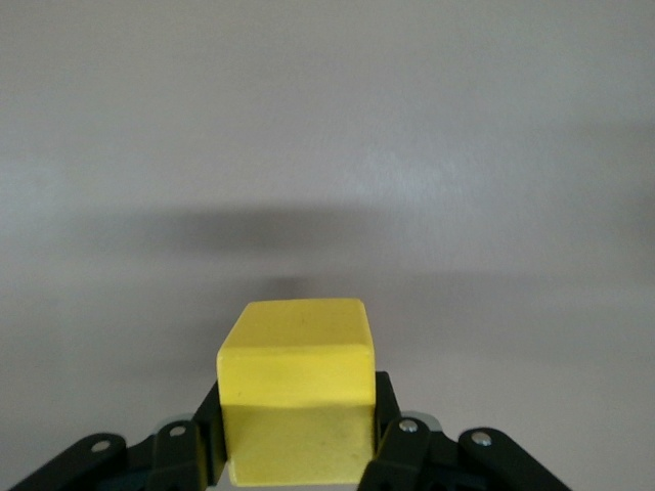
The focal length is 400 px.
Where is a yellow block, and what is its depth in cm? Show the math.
Pixel: (297, 394)
Edge pixels: (219, 395), (376, 389)
Span in the image = √((376 - 219)² + (395 - 389)²) = 157 px
Actual span ≈ 4.9 cm
Depth = focal length × actual span / span in the image = 400 × 4.9 / 157 = 12.5 cm
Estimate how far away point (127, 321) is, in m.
0.268
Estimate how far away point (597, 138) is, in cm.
24.8
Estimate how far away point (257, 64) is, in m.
0.250
